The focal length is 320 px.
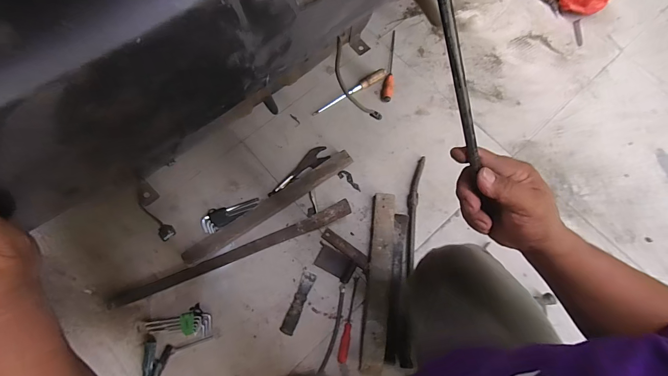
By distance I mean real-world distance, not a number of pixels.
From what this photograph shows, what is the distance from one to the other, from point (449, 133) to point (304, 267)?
0.591 m

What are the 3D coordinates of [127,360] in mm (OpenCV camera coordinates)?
(-513, 428, 789)

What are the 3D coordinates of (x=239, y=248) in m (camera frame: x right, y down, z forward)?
(-0.263, 0.168, 0.885)

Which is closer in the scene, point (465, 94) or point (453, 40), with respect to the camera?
point (453, 40)

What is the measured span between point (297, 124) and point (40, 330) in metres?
0.820

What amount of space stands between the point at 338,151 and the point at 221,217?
390 mm

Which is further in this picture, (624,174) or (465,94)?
(624,174)

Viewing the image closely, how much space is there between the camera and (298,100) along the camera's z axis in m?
1.021

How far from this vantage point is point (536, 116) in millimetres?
1014

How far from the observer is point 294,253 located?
2.892 feet

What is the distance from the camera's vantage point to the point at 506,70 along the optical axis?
1.062 metres

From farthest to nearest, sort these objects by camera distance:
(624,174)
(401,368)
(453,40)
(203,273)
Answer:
1. (624,174)
2. (203,273)
3. (401,368)
4. (453,40)

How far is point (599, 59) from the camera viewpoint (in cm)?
106.2

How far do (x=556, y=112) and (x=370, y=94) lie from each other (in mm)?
591

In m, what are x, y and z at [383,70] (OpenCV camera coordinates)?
(0.162, -0.383, 1.036)

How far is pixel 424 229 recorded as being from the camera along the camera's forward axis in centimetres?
90.3

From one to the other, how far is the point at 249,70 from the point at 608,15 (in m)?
1.387

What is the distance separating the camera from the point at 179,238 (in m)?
0.897

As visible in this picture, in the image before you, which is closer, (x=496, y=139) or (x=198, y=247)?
(x=198, y=247)

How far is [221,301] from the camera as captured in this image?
840 millimetres

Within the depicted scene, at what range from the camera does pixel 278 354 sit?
2.637 feet

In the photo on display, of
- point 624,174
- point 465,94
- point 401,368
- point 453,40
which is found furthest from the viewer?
point 624,174

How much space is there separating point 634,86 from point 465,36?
0.562m
